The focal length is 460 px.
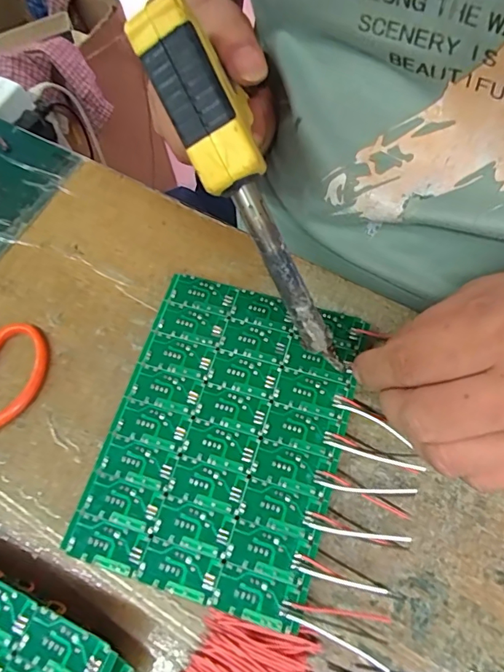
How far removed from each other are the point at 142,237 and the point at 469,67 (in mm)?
199

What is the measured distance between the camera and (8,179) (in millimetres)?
323

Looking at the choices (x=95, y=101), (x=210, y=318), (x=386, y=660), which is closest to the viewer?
(x=386, y=660)

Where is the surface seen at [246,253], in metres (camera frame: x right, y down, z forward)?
(-0.004, -0.051, 0.288)

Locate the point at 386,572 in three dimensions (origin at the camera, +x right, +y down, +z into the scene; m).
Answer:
(0.064, 0.112, 0.217)

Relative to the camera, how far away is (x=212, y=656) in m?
0.202

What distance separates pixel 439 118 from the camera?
0.219 m

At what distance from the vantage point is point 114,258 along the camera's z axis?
293 millimetres

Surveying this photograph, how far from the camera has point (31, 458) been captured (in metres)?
0.247

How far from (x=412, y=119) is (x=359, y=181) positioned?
0.038m

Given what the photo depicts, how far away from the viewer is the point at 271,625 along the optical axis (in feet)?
0.659

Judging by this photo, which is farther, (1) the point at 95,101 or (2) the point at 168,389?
(1) the point at 95,101

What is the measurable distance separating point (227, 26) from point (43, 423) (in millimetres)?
231

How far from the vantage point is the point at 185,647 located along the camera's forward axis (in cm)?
21.1

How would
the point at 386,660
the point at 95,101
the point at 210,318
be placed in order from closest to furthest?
1. the point at 386,660
2. the point at 210,318
3. the point at 95,101

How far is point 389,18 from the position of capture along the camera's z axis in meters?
0.206

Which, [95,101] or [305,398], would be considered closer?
[305,398]

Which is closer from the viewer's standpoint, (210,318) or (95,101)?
(210,318)

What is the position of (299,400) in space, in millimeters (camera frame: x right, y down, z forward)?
(25, 33, 238)

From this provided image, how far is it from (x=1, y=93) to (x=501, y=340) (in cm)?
48.1

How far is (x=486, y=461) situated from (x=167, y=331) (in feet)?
0.544

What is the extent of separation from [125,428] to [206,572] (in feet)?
0.262

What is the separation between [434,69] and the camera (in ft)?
0.680
